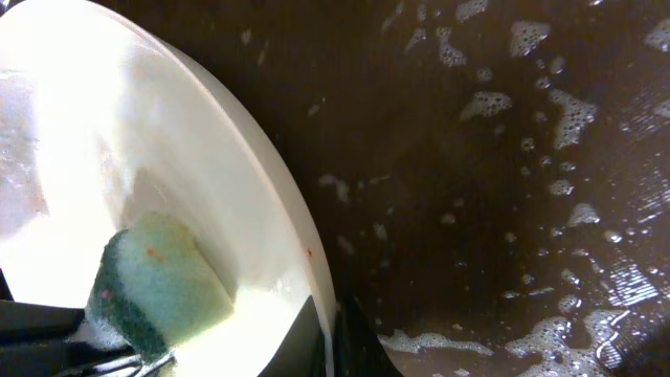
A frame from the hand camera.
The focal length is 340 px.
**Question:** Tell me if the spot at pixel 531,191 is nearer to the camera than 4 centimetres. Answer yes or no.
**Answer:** no

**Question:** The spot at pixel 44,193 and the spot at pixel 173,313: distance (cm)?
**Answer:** approximately 11.4 centimetres

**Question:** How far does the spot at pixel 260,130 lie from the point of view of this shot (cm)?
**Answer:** approximately 9.3 centimetres

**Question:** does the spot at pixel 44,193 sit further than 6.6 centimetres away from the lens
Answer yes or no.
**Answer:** yes

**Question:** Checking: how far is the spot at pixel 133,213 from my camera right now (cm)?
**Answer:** approximately 12.8 centimetres

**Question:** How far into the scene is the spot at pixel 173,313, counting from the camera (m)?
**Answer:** approximately 0.101 metres

